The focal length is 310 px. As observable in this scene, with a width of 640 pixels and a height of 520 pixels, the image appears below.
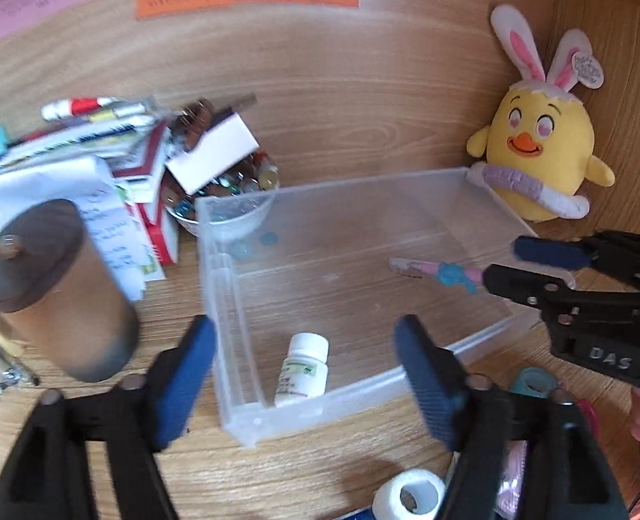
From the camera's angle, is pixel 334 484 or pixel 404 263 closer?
pixel 334 484

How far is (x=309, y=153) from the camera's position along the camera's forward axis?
33.6 cm

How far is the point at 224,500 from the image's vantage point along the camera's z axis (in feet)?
0.473

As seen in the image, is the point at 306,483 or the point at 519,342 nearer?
the point at 306,483

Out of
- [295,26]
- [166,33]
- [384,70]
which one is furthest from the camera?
[384,70]

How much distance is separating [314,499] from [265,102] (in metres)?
0.336

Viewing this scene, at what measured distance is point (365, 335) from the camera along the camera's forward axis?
23.6cm

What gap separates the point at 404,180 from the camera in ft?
0.857

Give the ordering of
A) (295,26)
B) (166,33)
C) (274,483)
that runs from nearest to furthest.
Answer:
(274,483) < (166,33) < (295,26)

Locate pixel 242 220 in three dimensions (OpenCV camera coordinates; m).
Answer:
(-0.062, -0.032, 0.244)

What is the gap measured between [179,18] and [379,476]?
387mm

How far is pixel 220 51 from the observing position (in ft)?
0.747

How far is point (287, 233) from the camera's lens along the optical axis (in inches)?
10.63

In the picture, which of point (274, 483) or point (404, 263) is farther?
point (404, 263)

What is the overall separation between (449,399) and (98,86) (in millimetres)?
339

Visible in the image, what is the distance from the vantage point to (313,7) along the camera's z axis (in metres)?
0.219

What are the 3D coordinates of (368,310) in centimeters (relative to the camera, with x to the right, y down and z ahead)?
(3.9, 4.2, 25.1)

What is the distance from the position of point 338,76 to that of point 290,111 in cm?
6.3

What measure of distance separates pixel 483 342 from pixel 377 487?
0.113 meters

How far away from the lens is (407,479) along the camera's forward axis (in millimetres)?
139

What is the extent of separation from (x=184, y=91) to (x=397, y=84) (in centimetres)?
22.9

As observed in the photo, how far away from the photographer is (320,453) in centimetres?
17.3

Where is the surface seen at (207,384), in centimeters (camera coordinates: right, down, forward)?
(-7.9, 9.0, 20.0)
